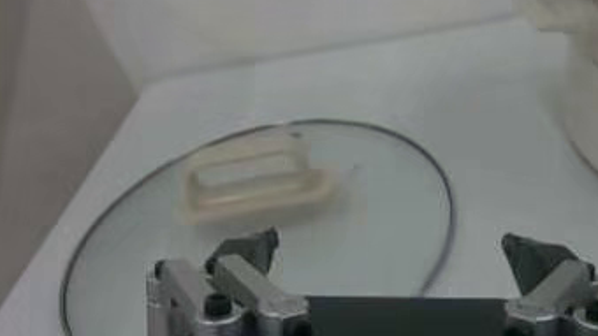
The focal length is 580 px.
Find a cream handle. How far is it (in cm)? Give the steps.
Pixel: (299, 185)
Opposite edges: (184, 184), (309, 165)
Size in the image = sqrt((309 - 184)^2 + (184 - 165)^2) = 126 px
Physical size: about 8.9 cm
Distance from the camera = focal length * physical size / size in the image = 580 * 8.9 / 126 = 41.0 cm
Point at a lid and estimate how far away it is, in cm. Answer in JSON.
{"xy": [386, 197], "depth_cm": 43.2}
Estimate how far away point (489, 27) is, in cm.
68.2
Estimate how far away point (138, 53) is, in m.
0.716
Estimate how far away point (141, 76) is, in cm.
72.9
